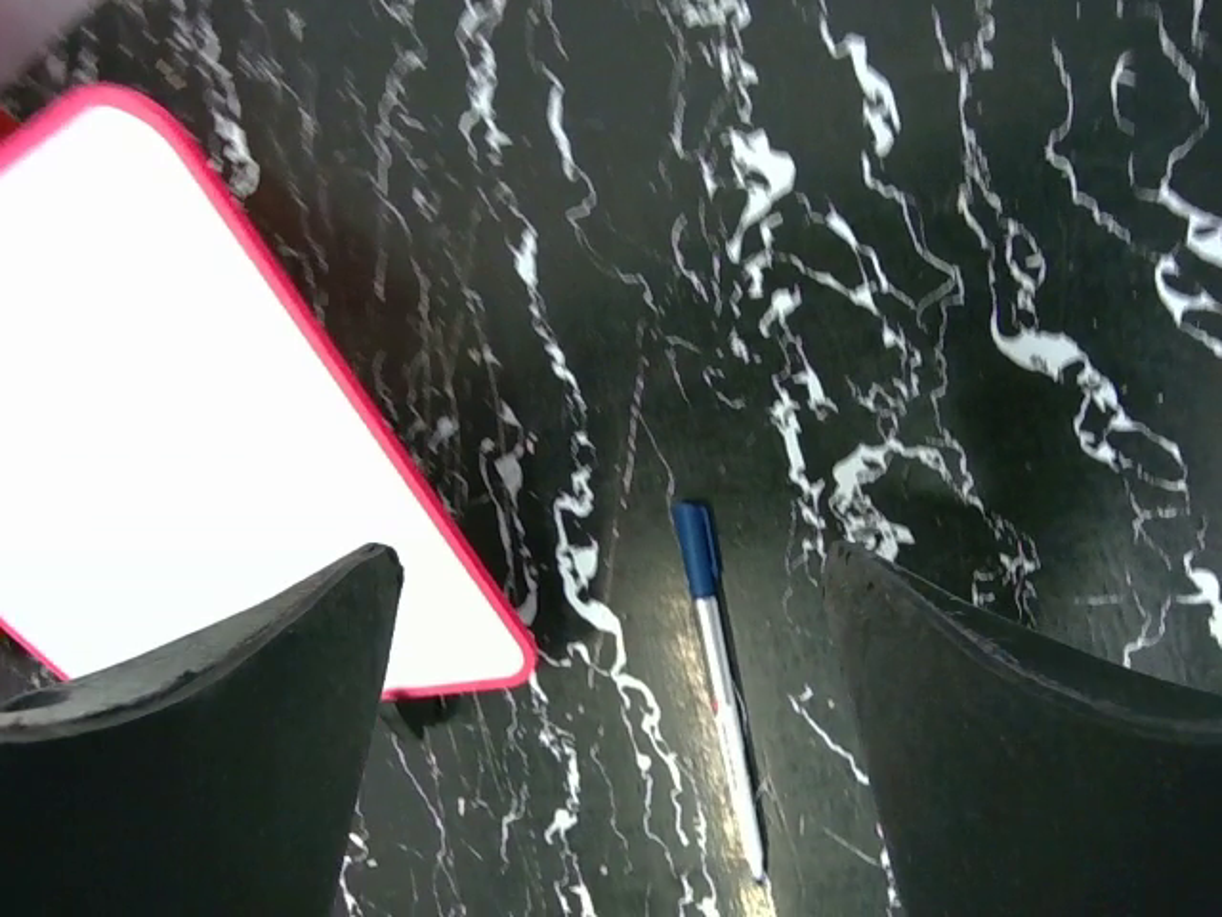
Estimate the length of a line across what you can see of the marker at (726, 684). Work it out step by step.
True span: about 15.9 cm
Edges: (688, 502), (763, 861)
Span in the image = sqrt((763 - 688)^2 + (861 - 502)^2) = 367 px
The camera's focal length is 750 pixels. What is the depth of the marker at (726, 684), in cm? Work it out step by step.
Distance from the camera = focal length * true span / span in the image = 750 * 15.9 / 367 = 32.5 cm
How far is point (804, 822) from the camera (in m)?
0.32
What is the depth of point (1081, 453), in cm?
27.6
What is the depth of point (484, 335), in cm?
39.6
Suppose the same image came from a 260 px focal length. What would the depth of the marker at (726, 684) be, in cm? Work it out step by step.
Distance from the camera = focal length * true span / span in the image = 260 * 15.9 / 367 = 11.3 cm
